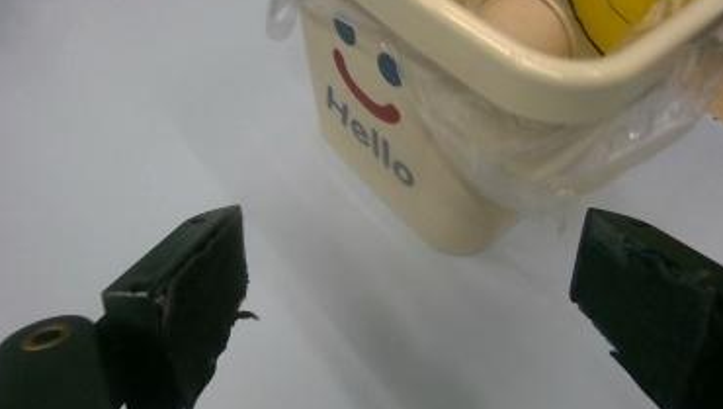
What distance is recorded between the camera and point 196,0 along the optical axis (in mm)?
342

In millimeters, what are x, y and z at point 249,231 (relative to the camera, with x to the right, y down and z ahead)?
(-65, 16, 245)

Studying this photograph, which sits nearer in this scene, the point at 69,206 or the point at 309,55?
the point at 309,55

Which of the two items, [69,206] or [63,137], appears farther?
[63,137]

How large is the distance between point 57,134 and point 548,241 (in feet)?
1.033

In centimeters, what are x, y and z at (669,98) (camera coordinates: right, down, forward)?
(11.8, -4.0, 16.0)

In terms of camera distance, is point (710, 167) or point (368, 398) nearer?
point (368, 398)

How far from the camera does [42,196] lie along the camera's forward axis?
9.98 inches

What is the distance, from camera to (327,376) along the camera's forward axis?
208 millimetres

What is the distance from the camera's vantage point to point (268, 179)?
0.863 feet

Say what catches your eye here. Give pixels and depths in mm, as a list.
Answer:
- bin [501,114]: 128 mm

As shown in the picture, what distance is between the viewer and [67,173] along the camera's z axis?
26.2 centimetres

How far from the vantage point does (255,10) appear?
13.33 inches

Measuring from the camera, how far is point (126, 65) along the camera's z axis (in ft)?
1.007

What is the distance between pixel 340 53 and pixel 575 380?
194 mm

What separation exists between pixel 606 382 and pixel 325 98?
0.206m

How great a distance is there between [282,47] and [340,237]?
0.530 feet

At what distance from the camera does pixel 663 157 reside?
0.909 feet
